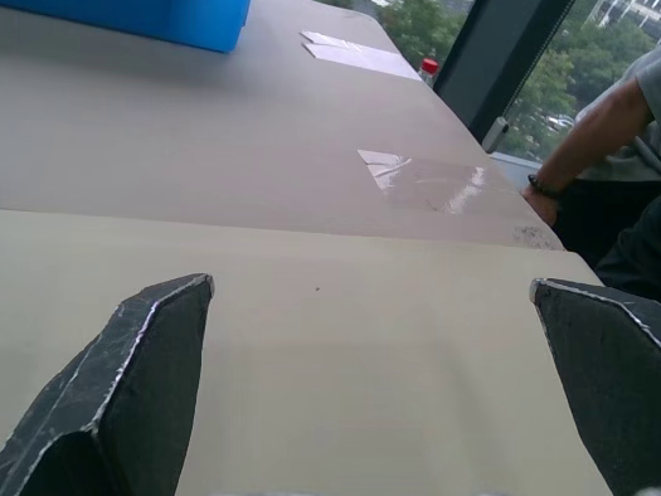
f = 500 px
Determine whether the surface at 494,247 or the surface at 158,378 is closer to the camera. surface at 158,378
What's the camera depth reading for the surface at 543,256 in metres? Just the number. 0.308
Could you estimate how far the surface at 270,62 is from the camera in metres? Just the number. 0.397
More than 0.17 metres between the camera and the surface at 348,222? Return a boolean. True
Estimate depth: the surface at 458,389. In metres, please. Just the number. 0.182
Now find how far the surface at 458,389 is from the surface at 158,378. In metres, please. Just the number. 0.136
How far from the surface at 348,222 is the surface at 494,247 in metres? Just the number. 0.095
